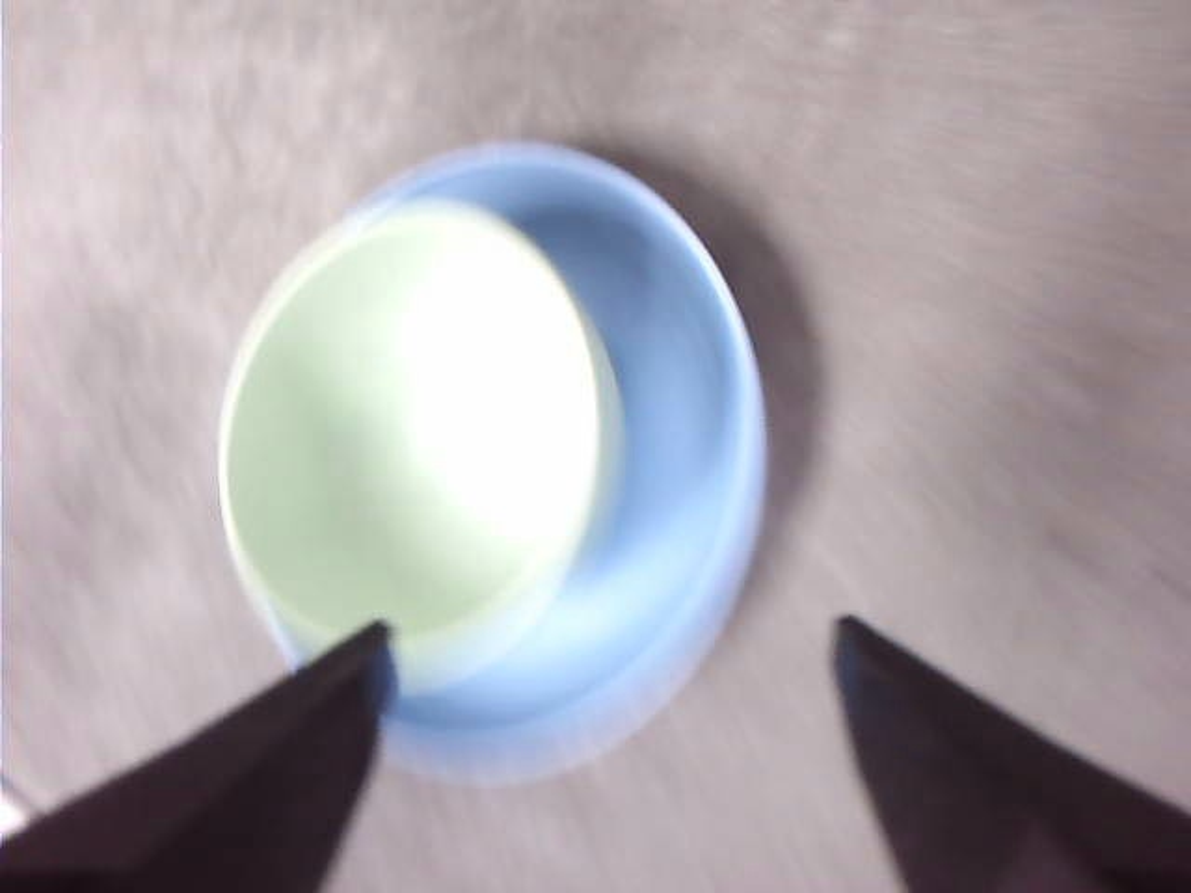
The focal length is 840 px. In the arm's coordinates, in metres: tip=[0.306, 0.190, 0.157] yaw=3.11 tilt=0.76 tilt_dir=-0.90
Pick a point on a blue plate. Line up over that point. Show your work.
Blue plate: pixel (642, 605)
Going straight down, the gripper lands at: (848, 628)
Error right in the picture: about -0.057 m
Error up in the picture: about 0.004 m
Picture right, in the arm's axes = (cos(yaw), sin(yaw)) = (cos(3.11), sin(3.11)) = (-1.000, 0.032)
Picture up, in the arm's axes = (-sin(yaw), cos(yaw)) = (-0.032, -1.000)
Move = error right * picture right + error up * picture up = -0.057 * (-1.000, 0.032) + 0.004 * (-0.032, -1.000) = (0.057, -0.006) m
Target = tip + move = (0.306, 0.190) + (0.057, -0.006) = (0.363, 0.184) m
Length of the move = sqrt(0.057^2 + (-0.006)^2) = 0.057 m
Already lined up (within 0.02 m)? 0.057 >= 0.02, so no
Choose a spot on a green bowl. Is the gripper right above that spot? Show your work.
Green bowl: pixel (419, 432)
Going straight down, the gripper lands at: (848, 628)
Error right in the picture: about -0.139 m
Error up in the picture: about 0.062 m
Picture right, in the arm's axes = (cos(yaw), sin(yaw)) = (cos(3.11), sin(3.11)) = (-1.000, 0.032)
Picture up, in the arm's axes = (-sin(yaw), cos(yaw)) = (-0.032, -1.000)
Move = error right * picture right + error up * picture up = -0.139 * (-1.000, 0.032) + 0.062 * (-0.032, -1.000) = (0.137, -0.066) m
Target = tip + move = (0.306, 0.190) + (0.137, -0.066) = (0.443, 0.124) m
Length of the move = sqrt(0.137^2 + (-0.066)^2) = 0.152 m
Lined up (within 0.02 m)? 0.152 >= 0.02, so no
